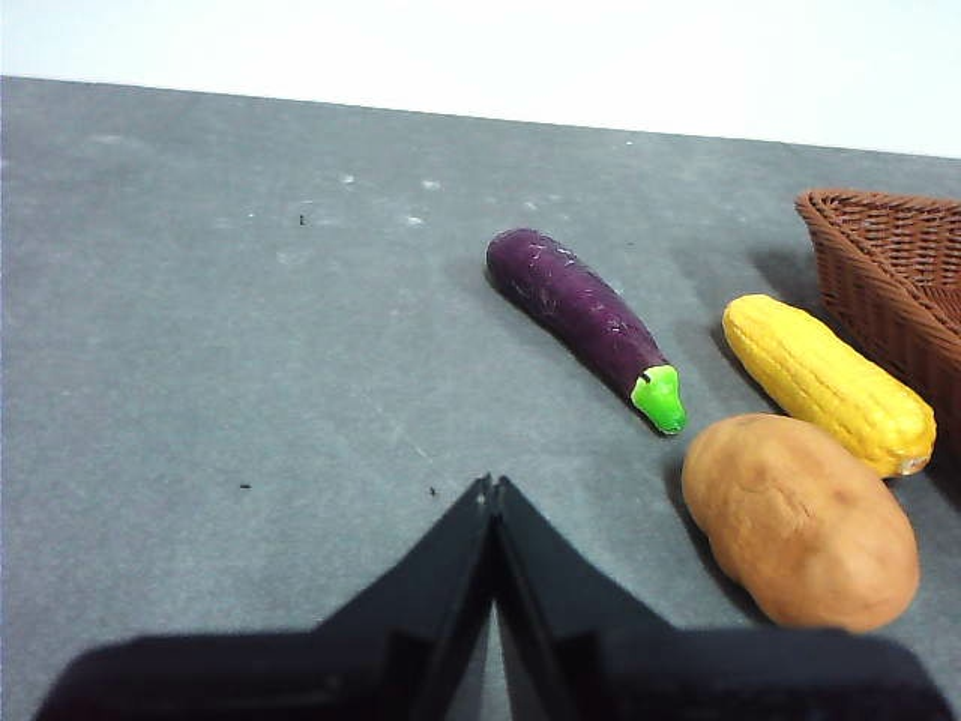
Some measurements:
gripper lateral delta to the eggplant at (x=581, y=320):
1.8in to the right
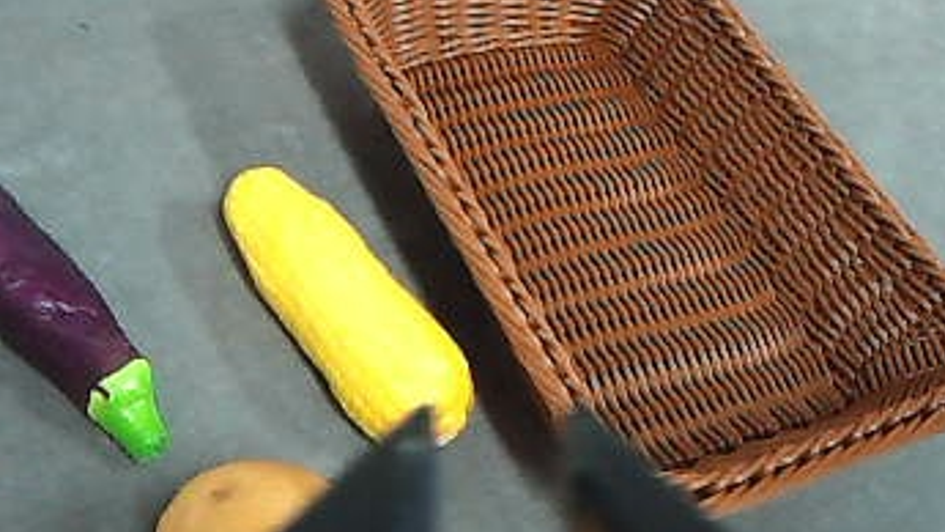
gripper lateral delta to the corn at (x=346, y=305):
2.2in to the left
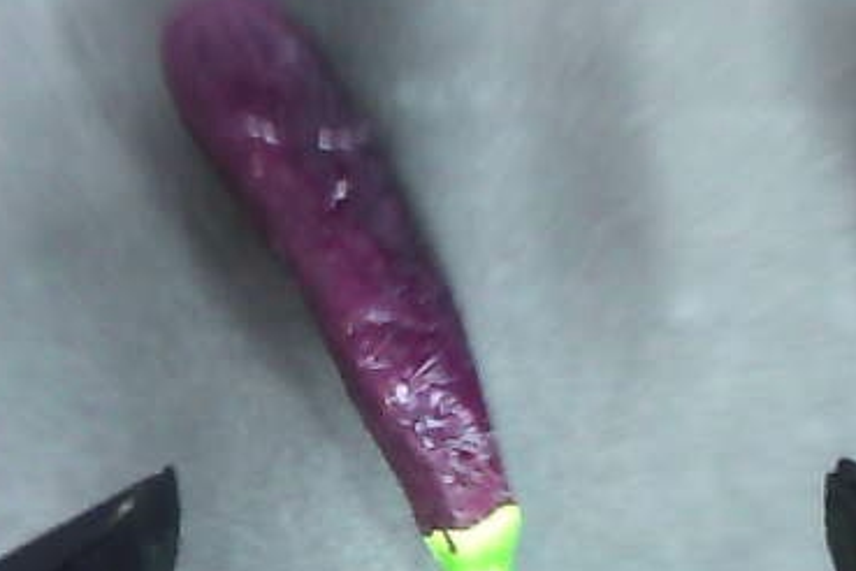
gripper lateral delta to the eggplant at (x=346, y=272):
1.5in to the left
